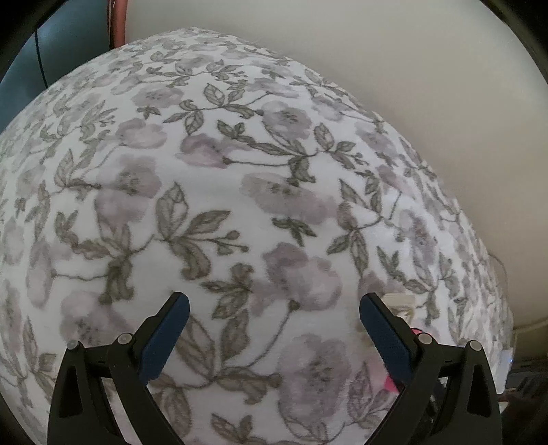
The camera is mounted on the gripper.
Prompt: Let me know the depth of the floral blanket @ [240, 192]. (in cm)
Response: 15.4 cm

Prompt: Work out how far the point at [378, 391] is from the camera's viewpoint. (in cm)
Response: 12.8 cm

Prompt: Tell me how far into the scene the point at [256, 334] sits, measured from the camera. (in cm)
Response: 12.7 cm

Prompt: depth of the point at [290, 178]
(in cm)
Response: 18.2 cm

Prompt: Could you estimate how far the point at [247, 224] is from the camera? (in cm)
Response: 15.5 cm

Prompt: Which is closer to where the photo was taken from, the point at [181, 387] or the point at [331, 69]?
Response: the point at [181, 387]

